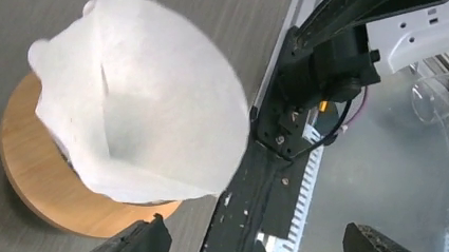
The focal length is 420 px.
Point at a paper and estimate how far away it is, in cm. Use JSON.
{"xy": [143, 105], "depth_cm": 25.6}
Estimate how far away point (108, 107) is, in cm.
25.2
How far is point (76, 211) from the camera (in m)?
0.238
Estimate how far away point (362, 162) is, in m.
0.650
